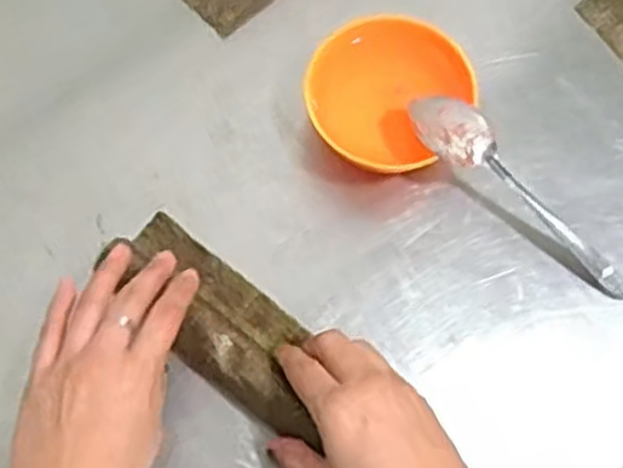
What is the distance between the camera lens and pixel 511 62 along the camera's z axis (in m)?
0.562

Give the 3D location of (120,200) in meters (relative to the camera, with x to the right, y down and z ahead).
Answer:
(-0.124, -0.022, 0.528)

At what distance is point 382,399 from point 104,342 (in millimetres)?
143

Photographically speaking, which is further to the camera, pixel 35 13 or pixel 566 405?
pixel 35 13

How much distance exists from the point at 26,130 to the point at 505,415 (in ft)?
1.160

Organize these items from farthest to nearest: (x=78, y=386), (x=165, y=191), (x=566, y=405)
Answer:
(x=165, y=191)
(x=566, y=405)
(x=78, y=386)

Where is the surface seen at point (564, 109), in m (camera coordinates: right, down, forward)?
(0.171, -0.084, 0.557)

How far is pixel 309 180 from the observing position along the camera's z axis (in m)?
0.534

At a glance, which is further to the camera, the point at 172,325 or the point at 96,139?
the point at 96,139

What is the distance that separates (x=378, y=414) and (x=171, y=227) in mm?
189

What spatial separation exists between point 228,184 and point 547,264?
20.9 cm

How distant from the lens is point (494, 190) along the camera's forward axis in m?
0.540

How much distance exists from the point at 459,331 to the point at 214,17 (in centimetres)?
27.1

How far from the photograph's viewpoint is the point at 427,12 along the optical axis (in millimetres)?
575

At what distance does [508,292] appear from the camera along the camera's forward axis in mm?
518

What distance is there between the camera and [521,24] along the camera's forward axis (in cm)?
57.1

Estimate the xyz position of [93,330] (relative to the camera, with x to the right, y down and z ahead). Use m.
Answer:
(-0.113, 0.050, 0.428)

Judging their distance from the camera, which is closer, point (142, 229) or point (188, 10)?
point (142, 229)

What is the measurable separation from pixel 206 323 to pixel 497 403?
0.577ft

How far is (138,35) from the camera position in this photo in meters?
0.568

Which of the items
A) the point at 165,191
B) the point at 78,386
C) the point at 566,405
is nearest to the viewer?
the point at 78,386

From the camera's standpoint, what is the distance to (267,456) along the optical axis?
472mm

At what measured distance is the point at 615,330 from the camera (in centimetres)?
50.3
